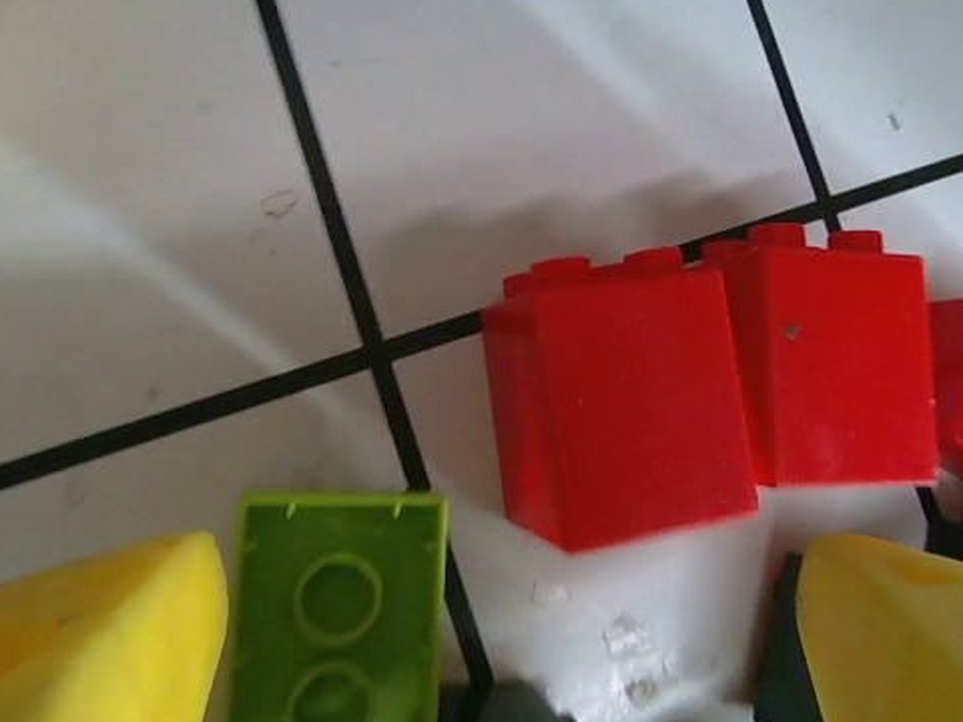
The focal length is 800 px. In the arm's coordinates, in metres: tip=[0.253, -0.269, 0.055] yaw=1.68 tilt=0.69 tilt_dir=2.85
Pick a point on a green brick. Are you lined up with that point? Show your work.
Green brick: pixel (344, 570)
Spot straight below the gripper: (445, 532)
Gap right in the image ~ -0.016 m
Gap up in the image ~ -0.005 m
Image right, in the arm's axes = (cos(yaw), sin(yaw)) = (cos(1.68), sin(1.68)) = (-0.109, 0.994)
Image up, in the arm's axes = (-sin(yaw), cos(yaw)) = (-0.994, -0.109)
Move = gap right * image right + gap up * image up = -0.016 * (-0.109, 0.994) + (-0.005) * (-0.994, -0.109) = (0.007, -0.015) m
New position = tip + move = (0.253, -0.269) + (0.007, -0.015) = (0.260, -0.284) m
Distance to move = sqrt(0.007**2 + (-0.015)**2) = 0.017 m
Lined up (within 0.02 m)? 0.017 < 0.02, so yes
